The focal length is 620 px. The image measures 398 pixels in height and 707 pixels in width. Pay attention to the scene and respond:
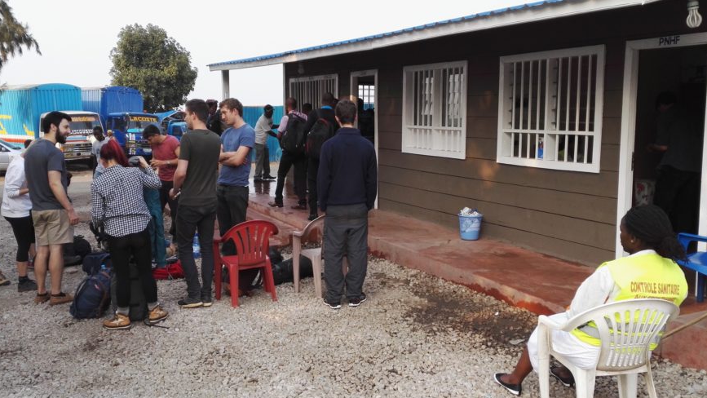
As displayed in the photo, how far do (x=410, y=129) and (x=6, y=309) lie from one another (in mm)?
5352

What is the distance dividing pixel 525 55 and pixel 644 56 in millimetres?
1171

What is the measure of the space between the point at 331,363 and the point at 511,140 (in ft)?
12.3

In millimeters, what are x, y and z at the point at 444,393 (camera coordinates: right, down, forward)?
(562, 1196, 3803)

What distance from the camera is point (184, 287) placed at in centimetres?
616

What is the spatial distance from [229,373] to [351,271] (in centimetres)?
165

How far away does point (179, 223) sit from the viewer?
5.30 m

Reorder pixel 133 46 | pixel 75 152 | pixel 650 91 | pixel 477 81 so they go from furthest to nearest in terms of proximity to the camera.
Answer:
pixel 133 46
pixel 75 152
pixel 477 81
pixel 650 91

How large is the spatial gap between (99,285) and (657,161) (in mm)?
5410

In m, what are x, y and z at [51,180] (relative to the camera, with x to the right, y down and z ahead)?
(-2.61, -0.16, 5.31)

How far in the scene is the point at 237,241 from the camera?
544 cm

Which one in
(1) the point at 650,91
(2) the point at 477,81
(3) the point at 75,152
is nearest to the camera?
(1) the point at 650,91

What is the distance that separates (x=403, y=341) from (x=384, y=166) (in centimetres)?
477

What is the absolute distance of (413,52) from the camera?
8399mm

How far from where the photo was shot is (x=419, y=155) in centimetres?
838

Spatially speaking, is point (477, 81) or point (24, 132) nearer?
point (477, 81)

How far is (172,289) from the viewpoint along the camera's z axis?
609 centimetres

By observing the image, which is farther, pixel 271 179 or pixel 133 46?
pixel 133 46

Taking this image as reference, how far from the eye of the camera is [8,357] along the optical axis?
178 inches

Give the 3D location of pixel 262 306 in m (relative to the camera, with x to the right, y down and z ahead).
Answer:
(-0.82, 0.97, 5.55)

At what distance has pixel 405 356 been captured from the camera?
4.37m

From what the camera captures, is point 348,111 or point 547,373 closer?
point 547,373

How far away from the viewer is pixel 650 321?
118 inches
